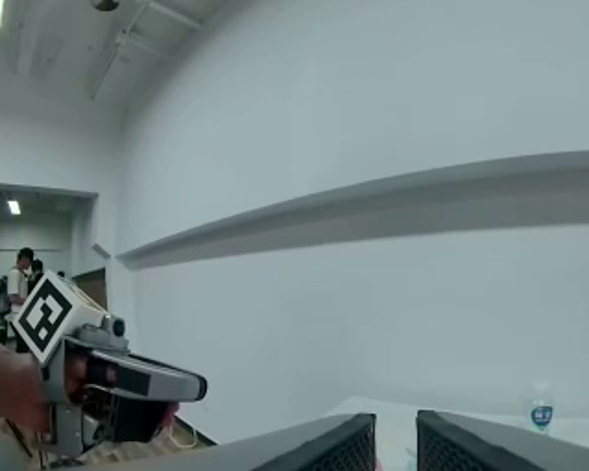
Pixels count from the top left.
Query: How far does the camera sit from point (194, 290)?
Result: About 1.918 metres
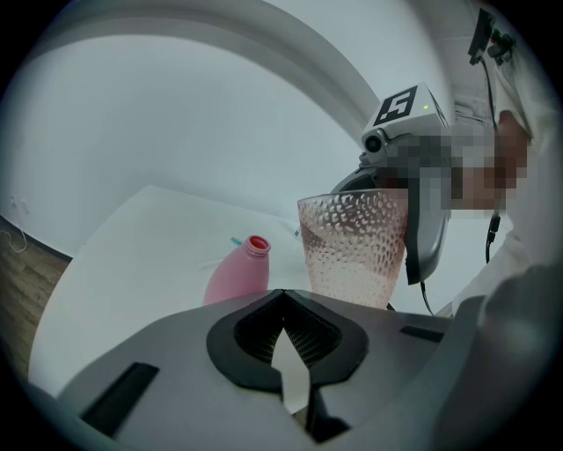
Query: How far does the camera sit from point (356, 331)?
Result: About 0.049 metres
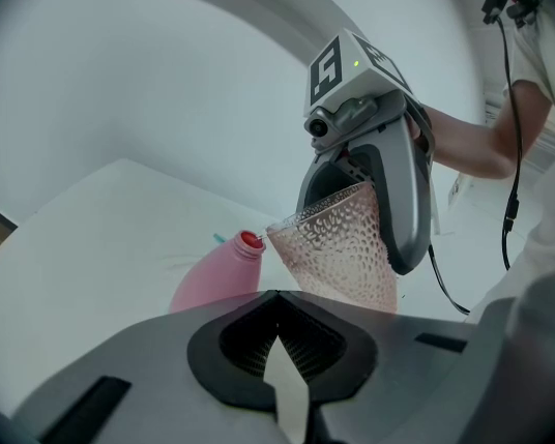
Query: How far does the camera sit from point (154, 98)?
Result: About 0.328 metres
